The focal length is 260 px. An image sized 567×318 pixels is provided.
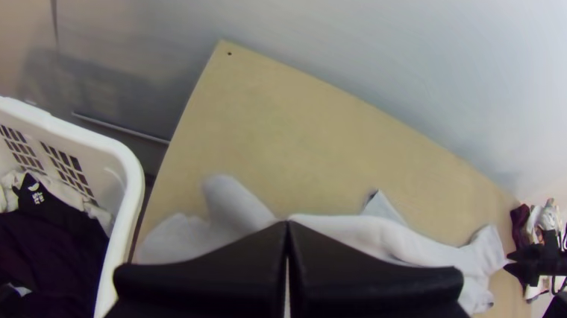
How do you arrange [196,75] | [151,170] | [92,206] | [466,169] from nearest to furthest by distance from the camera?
[92,206] < [196,75] < [466,169] < [151,170]

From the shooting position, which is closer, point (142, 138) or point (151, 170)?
point (142, 138)

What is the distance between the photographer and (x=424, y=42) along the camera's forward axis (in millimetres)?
362

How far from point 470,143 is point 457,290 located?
720 millimetres

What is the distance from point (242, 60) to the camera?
0.379 m

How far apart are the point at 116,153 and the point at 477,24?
22.11 inches

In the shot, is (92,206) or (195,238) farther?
(92,206)

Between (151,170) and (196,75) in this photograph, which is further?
(151,170)

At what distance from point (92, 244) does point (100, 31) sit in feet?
1.289

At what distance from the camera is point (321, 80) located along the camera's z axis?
46.2 centimetres

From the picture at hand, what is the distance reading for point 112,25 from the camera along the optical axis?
0.357 meters

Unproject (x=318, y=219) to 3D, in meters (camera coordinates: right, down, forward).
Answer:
(0.040, 0.070, 0.293)

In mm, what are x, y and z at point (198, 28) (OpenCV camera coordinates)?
(-145, -221, 379)

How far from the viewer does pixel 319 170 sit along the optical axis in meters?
0.342

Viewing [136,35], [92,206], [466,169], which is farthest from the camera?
[466,169]

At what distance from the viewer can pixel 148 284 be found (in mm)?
38

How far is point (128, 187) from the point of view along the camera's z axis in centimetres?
22.6

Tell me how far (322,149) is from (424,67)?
0.859 feet

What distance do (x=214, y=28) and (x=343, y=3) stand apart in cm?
21.1

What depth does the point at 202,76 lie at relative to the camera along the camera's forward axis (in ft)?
1.100

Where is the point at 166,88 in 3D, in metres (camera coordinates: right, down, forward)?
(-0.252, -0.152, 0.503)

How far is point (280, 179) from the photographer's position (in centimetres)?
31.1

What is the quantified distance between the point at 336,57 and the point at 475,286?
1.789 ft
